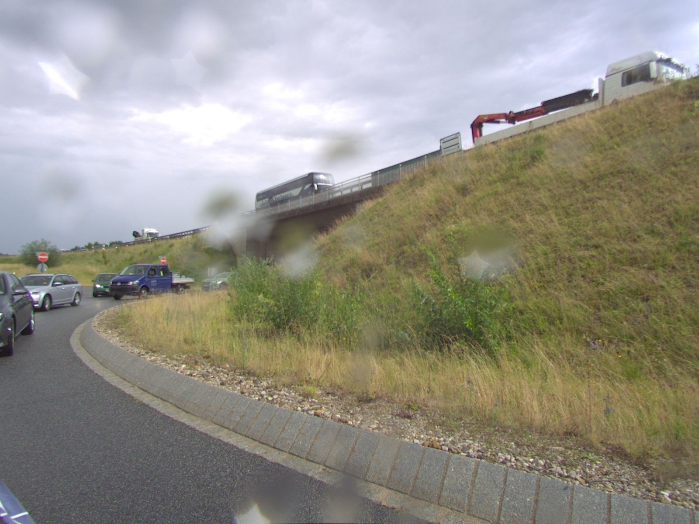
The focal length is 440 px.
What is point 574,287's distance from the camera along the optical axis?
738 centimetres

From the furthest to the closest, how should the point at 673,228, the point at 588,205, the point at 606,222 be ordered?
the point at 588,205, the point at 606,222, the point at 673,228

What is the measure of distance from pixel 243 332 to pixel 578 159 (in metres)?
9.64

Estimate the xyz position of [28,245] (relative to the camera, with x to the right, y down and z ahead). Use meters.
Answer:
(-58.72, -2.99, 76.99)

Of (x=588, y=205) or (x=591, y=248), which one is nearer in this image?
(x=591, y=248)

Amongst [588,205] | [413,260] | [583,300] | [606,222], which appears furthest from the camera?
[413,260]

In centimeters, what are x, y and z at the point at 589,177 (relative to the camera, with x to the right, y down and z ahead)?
(583, -200, 1087)

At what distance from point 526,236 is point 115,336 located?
28.7 feet

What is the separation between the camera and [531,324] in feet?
23.2

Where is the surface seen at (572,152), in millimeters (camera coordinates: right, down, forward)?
(6341, -3028, 12702)

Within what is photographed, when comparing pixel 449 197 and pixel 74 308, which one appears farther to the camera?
pixel 74 308

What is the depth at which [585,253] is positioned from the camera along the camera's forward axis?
7964 millimetres

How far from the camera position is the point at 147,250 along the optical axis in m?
71.9

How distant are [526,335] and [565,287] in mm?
1360

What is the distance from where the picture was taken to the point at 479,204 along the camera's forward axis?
13041 mm

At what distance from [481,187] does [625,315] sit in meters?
8.25

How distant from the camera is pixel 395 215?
17.2 meters

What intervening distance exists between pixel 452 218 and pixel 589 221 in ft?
14.5

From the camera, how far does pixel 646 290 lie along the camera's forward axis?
677 cm

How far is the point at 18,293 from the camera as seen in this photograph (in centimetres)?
831

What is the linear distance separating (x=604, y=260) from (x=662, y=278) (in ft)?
3.73

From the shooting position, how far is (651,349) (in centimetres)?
574
